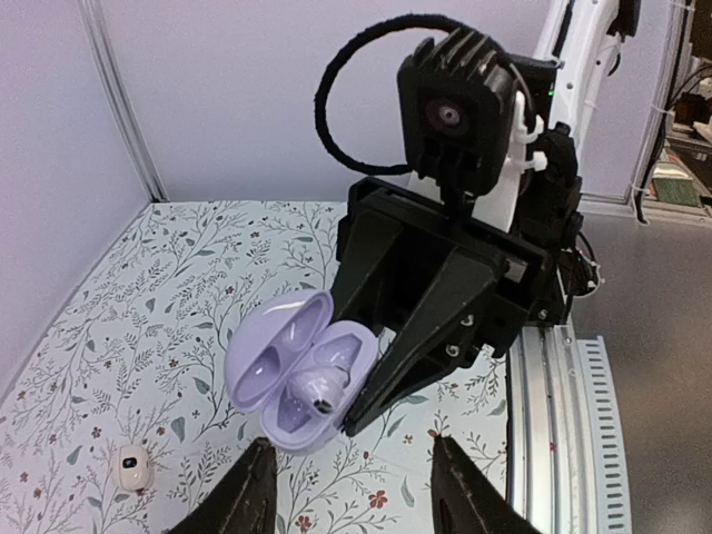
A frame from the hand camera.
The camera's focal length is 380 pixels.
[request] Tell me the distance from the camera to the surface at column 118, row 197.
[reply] Approx. 69.9 centimeters
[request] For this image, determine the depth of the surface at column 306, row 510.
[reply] Approx. 30.4 centimeters
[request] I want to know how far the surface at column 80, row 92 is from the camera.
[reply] Approx. 55.4 centimeters
